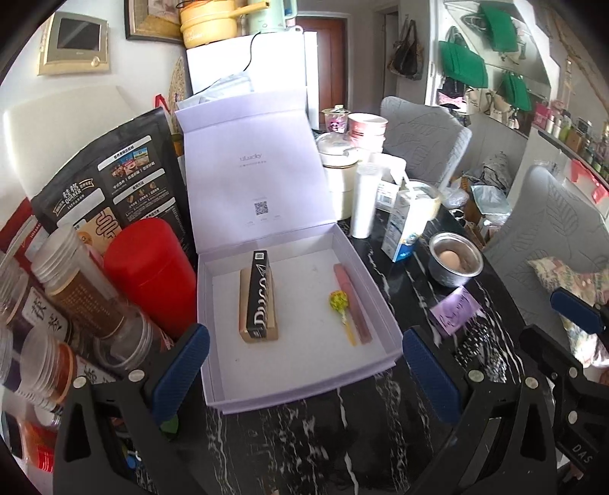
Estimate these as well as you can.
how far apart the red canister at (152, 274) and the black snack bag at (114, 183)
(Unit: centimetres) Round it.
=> 15 cm
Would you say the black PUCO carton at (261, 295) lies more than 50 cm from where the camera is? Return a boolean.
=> False
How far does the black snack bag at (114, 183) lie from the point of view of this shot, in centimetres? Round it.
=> 23 cm
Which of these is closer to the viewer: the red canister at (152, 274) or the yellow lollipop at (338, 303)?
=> The red canister
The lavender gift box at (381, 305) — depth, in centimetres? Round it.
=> 27 cm
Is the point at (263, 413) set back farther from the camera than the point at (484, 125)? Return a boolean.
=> False
